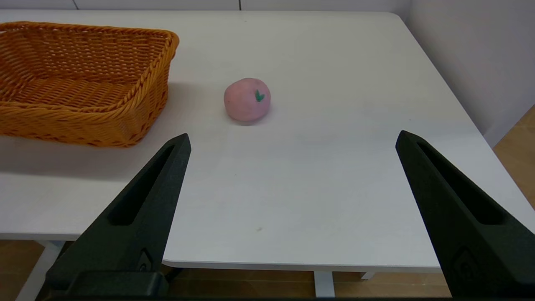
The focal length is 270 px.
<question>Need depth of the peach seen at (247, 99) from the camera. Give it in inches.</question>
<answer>13.3</answer>
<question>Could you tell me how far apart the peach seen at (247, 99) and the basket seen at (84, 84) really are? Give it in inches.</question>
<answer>10.7</answer>
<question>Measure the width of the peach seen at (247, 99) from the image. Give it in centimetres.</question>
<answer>6.2</answer>
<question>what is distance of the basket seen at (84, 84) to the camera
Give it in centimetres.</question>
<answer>41.2</answer>
